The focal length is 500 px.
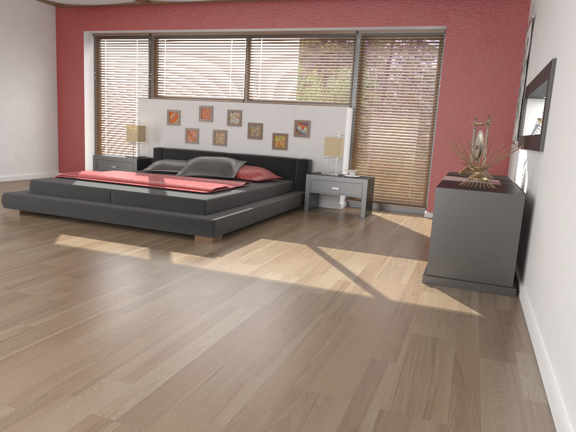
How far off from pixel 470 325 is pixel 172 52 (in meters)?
5.67

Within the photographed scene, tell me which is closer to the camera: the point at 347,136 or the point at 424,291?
the point at 424,291

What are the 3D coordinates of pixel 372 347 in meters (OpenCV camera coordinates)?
(0.36, 0.57, 2.14)

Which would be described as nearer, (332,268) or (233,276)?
(233,276)

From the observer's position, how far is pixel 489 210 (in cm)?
296

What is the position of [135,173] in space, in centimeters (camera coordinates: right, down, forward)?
(-164, -46, 537)

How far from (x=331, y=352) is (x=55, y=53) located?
691cm

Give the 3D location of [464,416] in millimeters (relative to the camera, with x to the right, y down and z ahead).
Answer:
(583, 663, 1649)

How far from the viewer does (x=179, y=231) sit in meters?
3.92

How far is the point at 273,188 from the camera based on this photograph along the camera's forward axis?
17.4 ft

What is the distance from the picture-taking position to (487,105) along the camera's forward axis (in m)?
5.34

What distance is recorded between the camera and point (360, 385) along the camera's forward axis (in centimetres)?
182

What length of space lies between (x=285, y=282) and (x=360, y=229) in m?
1.93

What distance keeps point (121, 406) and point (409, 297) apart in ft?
5.77

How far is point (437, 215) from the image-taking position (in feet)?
10.1

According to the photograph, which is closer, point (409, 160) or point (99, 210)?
point (99, 210)

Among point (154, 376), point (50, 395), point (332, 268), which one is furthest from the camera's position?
point (332, 268)

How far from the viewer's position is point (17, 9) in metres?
6.57

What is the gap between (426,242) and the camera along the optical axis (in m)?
4.35

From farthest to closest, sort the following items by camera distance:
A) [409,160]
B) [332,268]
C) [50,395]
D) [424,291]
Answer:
[409,160] > [332,268] > [424,291] > [50,395]

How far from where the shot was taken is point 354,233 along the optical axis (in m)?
4.56

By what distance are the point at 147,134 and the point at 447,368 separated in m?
5.68

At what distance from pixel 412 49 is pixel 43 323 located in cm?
491
